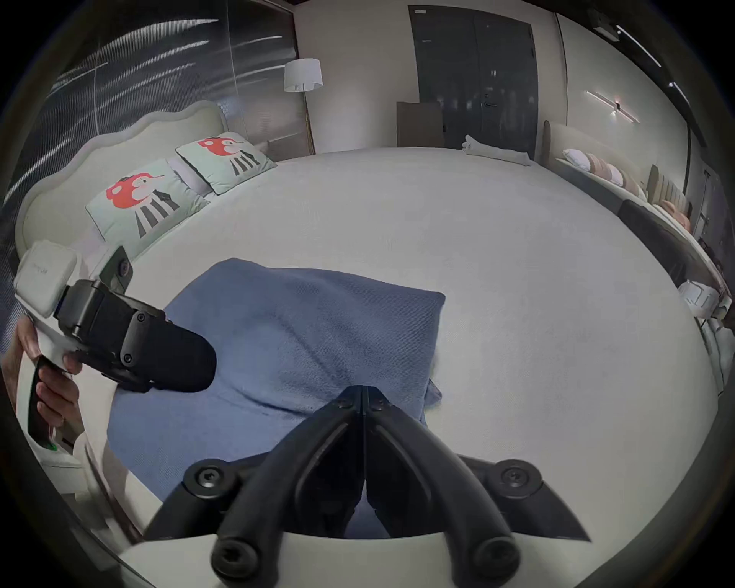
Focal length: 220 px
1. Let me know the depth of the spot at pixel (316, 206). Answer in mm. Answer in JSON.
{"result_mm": 380}
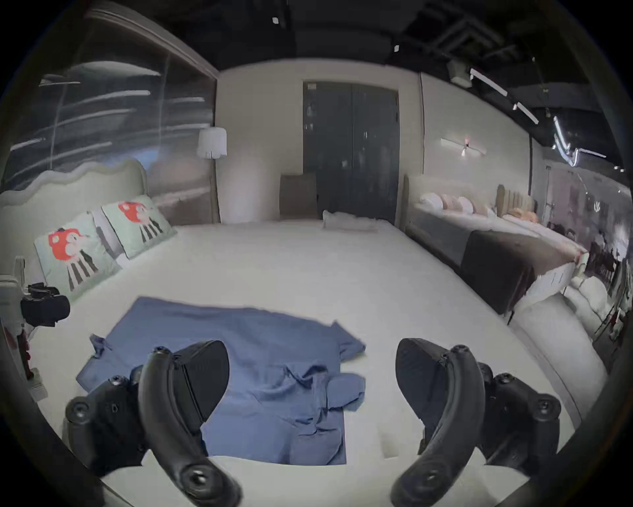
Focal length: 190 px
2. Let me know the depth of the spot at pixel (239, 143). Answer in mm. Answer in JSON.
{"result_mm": 2309}
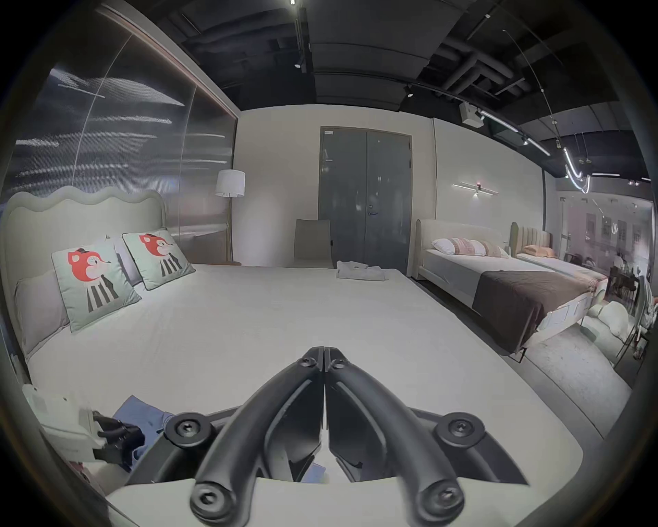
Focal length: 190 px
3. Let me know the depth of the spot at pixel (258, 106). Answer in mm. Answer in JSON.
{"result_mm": 2370}
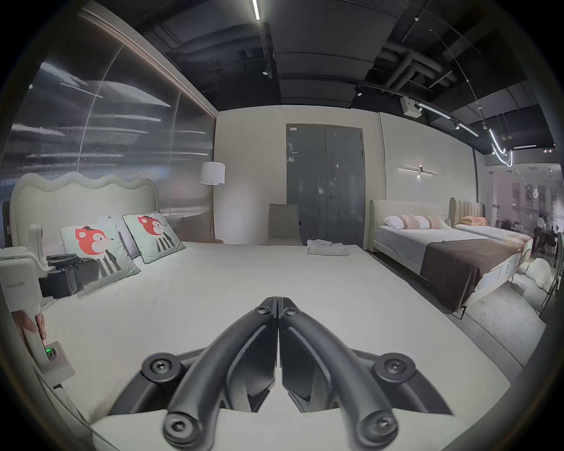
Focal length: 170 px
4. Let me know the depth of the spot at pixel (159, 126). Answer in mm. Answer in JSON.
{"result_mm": 1366}
